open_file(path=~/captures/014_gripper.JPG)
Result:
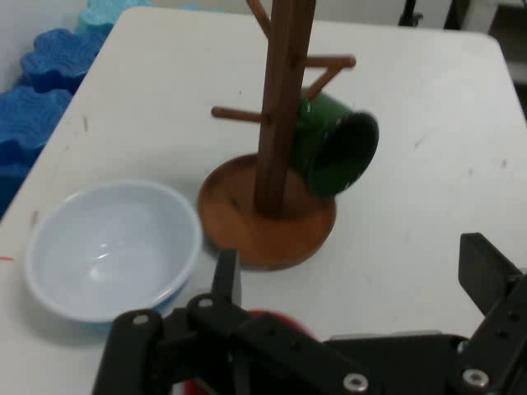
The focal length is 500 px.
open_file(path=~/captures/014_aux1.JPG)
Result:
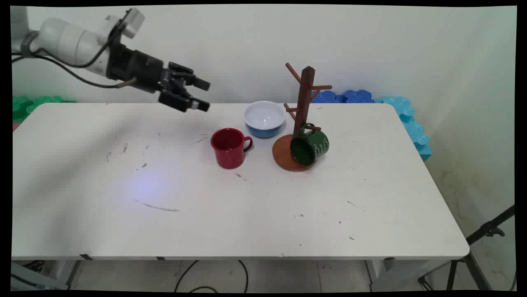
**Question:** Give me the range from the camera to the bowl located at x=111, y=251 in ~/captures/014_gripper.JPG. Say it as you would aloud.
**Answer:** Forty-seven centimetres.

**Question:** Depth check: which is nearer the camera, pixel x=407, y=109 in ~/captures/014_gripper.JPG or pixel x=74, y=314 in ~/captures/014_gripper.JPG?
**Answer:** Pixel x=74, y=314 in ~/captures/014_gripper.JPG.

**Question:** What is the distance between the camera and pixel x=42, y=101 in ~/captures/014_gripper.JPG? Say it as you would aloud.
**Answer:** Eighty-one centimetres.

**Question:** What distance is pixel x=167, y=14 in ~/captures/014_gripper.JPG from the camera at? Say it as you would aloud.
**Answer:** Eighty centimetres.

